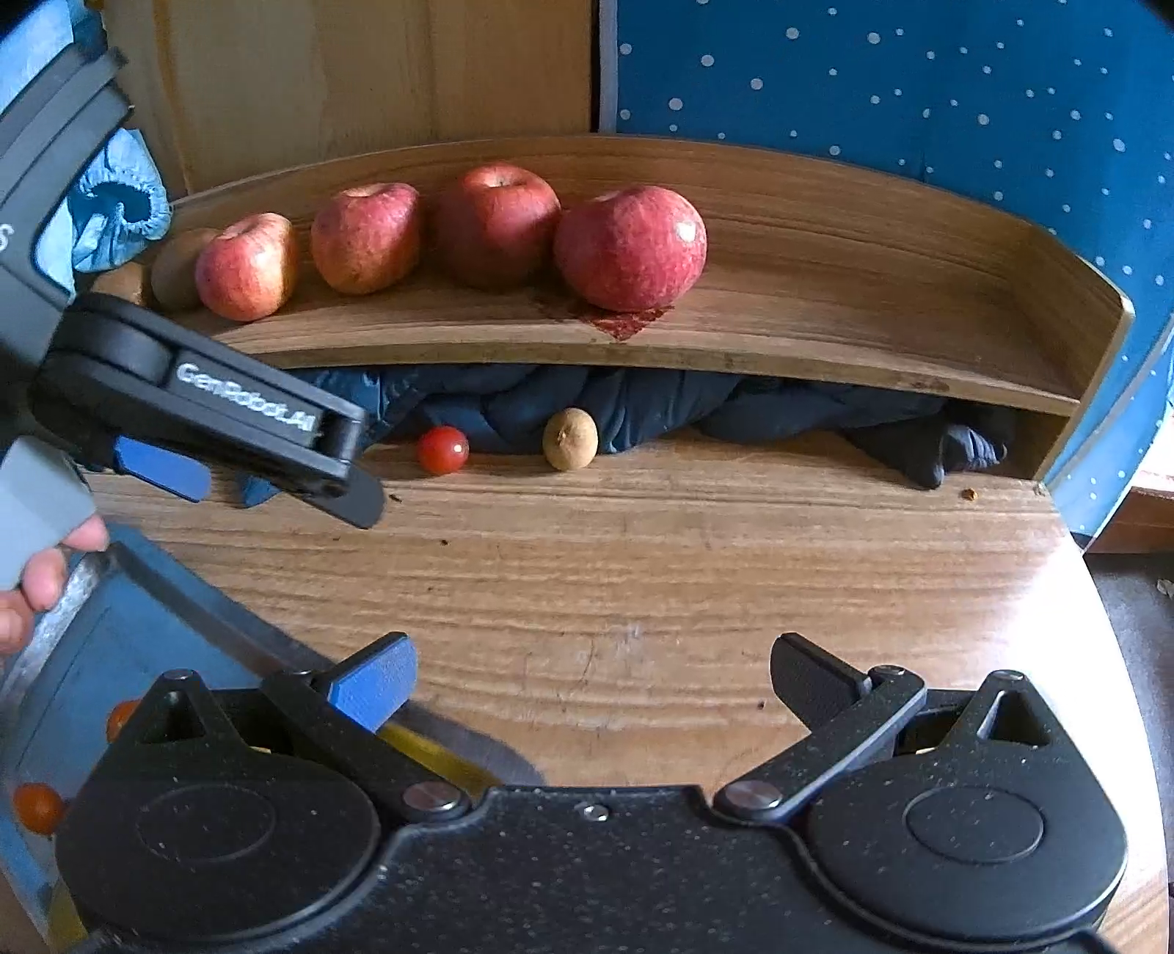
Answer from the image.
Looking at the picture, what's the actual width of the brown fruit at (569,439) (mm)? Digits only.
27
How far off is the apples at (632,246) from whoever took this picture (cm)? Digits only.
20.8
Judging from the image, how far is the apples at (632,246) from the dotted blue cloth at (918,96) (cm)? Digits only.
21.2
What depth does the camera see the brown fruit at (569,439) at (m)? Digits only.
0.252
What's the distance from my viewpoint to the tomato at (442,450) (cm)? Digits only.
25.7
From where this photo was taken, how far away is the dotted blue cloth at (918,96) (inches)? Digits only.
8.1
